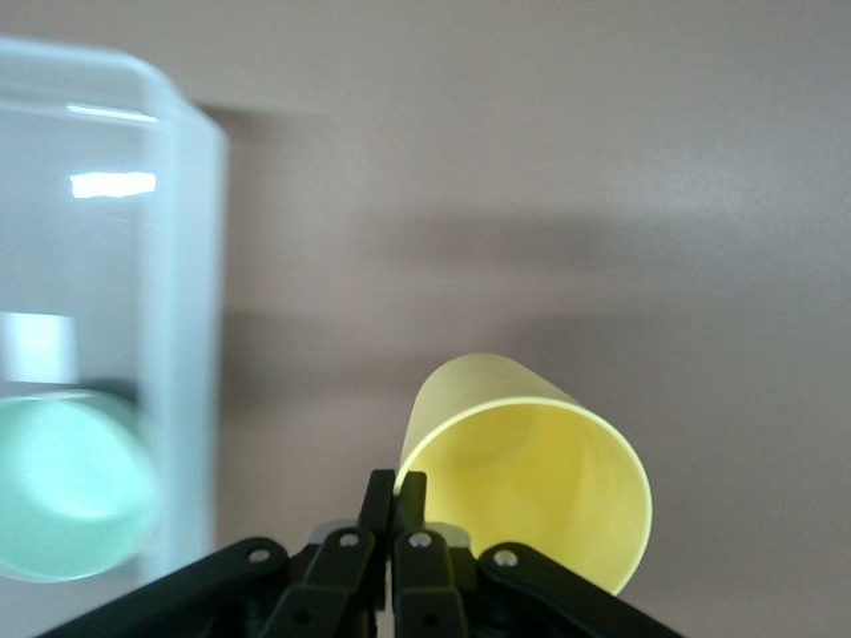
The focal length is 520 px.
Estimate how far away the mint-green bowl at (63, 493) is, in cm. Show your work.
Actual span ≈ 11.3 cm
Opposite edges: (79, 394), (79, 578)
Span in the image = 578 - 394 = 184 px
Depth = focal length * actual span / span in the image = 520 * 11.3 / 184 = 31.9 cm
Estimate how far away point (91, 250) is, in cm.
31.6
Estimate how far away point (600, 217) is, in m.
0.330
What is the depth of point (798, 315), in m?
0.353
